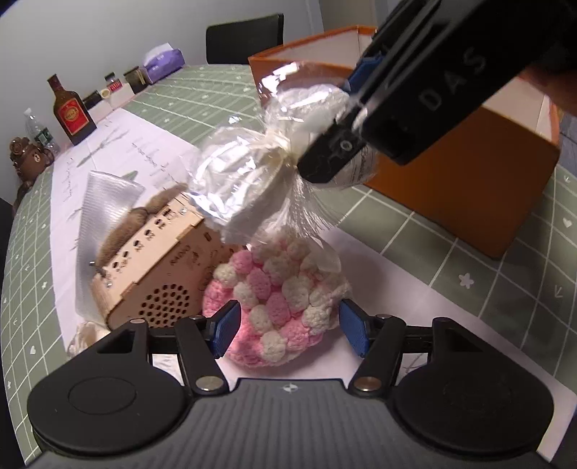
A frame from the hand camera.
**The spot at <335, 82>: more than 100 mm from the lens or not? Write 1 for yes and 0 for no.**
1

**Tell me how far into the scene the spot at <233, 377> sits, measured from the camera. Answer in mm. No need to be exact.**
Roughly 169 mm

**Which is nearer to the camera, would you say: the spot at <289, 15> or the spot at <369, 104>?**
The spot at <369, 104>

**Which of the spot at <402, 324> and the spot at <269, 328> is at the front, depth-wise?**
The spot at <402, 324>

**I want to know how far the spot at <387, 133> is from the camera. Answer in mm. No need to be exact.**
Roughly 66 mm

